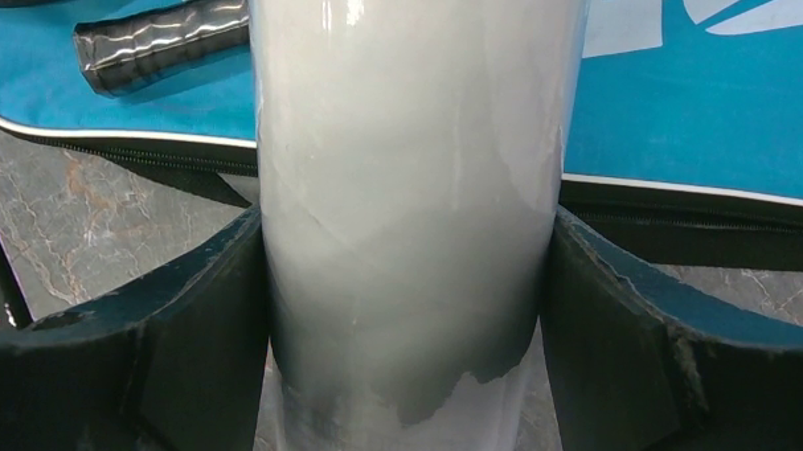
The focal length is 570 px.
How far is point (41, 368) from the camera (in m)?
0.05
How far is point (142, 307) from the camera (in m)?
0.08
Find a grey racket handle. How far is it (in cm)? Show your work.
Location: (134, 49)
Edges: (158, 10), (172, 73)
Size in the image = sqrt((172 - 158)^2 + (73 - 10)^2) = 65 px
Actual size: about 2.5 cm
Distance from the camera = focal length * actual size / size in the image = 570 * 2.5 / 65 = 21.9 cm
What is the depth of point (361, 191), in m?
0.10
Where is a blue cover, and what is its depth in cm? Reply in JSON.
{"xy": [781, 78], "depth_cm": 26.4}
